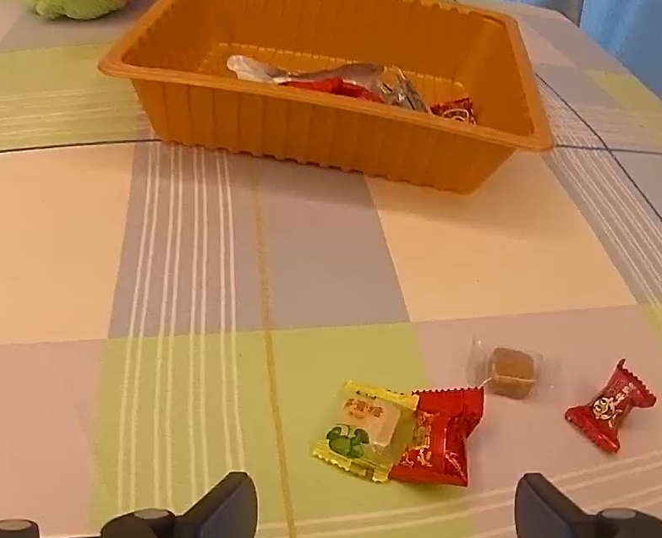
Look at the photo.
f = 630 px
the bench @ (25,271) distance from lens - 307 mm.
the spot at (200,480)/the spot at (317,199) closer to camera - The spot at (200,480).
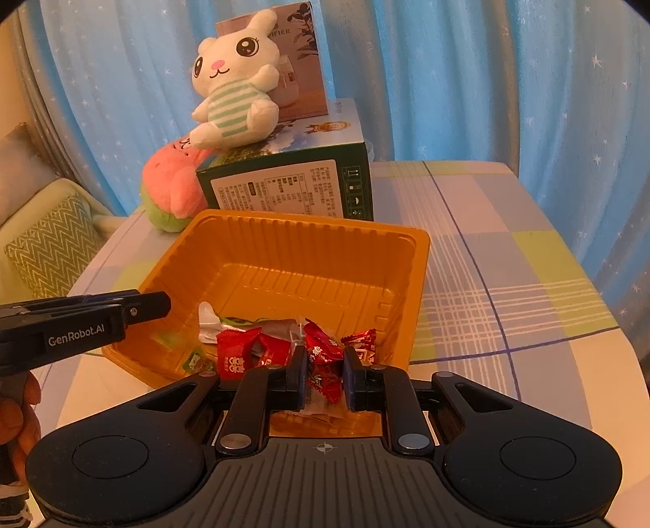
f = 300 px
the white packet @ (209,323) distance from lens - 285 mm.
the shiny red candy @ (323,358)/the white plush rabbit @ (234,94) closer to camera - The shiny red candy.
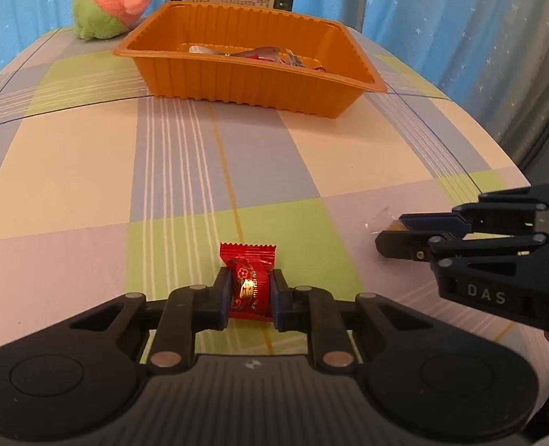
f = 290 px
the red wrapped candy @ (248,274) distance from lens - 151 mm.
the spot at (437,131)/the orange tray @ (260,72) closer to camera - The orange tray @ (260,72).
